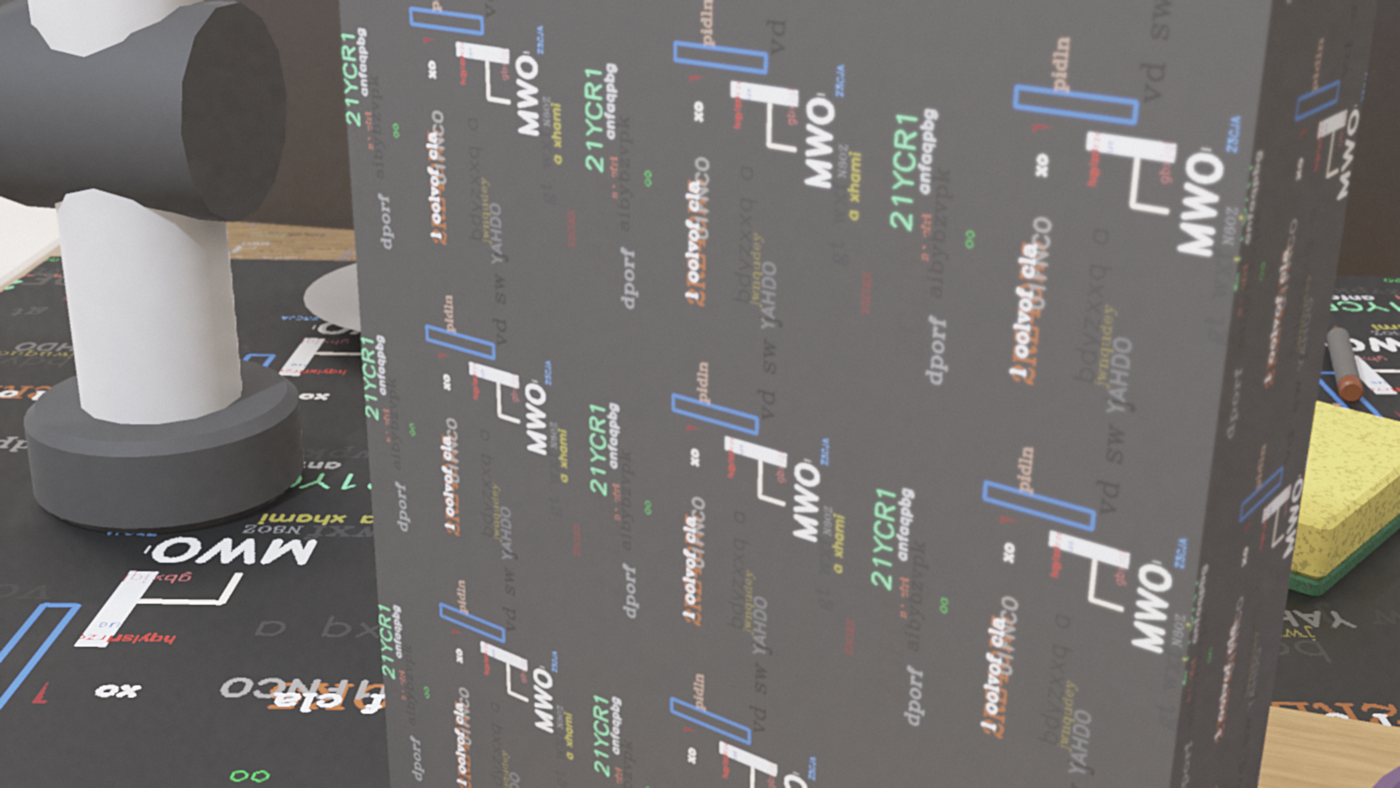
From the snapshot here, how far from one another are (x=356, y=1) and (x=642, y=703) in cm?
15.5

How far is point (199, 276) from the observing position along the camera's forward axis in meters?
0.580

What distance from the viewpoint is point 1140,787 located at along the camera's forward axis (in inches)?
10.83

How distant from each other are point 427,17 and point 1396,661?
360 millimetres

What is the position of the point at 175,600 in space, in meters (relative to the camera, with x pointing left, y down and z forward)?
(0.170, 0.067, 0.537)

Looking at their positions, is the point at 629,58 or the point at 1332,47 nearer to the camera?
the point at 1332,47

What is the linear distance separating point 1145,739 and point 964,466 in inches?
2.10

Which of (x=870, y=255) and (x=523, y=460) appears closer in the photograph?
(x=870, y=255)

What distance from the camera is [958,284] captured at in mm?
269

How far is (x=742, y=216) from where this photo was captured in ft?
0.958

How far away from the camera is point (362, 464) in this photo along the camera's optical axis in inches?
25.32

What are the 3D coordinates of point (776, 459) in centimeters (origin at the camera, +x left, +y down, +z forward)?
(-1.4, 1.2, 30.3)

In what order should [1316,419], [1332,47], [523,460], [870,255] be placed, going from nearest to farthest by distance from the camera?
[1332,47], [870,255], [523,460], [1316,419]

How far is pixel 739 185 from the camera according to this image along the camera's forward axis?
0.290m

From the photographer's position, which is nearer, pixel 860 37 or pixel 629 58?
pixel 860 37

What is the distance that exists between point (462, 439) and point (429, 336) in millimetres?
23

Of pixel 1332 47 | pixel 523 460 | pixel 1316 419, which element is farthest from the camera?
pixel 1316 419

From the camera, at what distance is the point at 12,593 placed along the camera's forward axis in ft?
1.774

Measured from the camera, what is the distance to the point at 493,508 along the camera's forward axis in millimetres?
354

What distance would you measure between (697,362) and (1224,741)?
4.56 inches

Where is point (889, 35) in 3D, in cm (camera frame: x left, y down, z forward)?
(-3.0, -5.7, 26.4)

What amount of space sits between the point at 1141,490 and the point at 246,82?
1.323 feet

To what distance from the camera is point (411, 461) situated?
1.200ft
